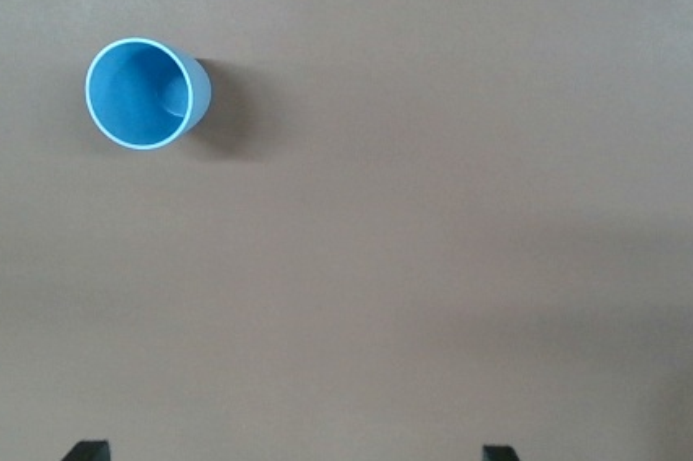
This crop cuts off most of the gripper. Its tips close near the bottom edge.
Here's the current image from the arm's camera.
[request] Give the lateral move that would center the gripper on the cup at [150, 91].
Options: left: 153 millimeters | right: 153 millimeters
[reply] left: 153 millimeters
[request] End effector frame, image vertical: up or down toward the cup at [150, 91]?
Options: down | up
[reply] up
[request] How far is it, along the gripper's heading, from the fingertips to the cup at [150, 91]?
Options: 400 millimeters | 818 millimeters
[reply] 400 millimeters
